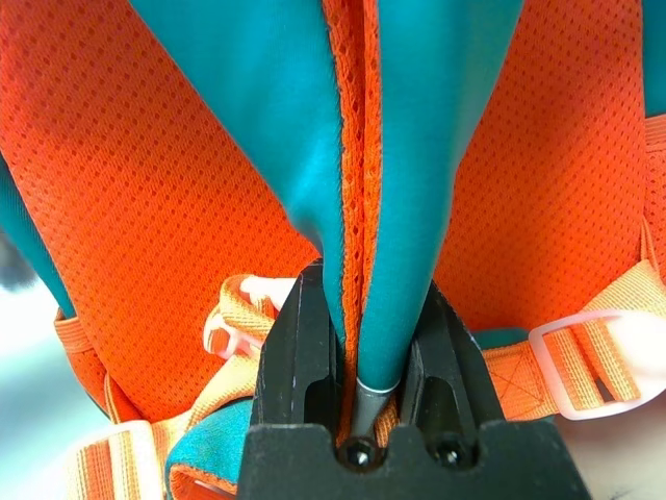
viewer distance to the point at (403, 184) ... 69 mm
Euclidean the point at (555, 445)–the teal shoulder strap at (416, 156) ... 49 mm
distance camera to the teal shoulder strap at (416, 156) ... 67 mm
distance from camera to the point at (465, 386) ... 74 mm
estimated depth of the point at (126, 84) ... 110 mm
the point at (617, 224) depth (from camera) ... 141 mm
Distance (the point at (126, 84), the point at (574, 407)) ... 165 mm
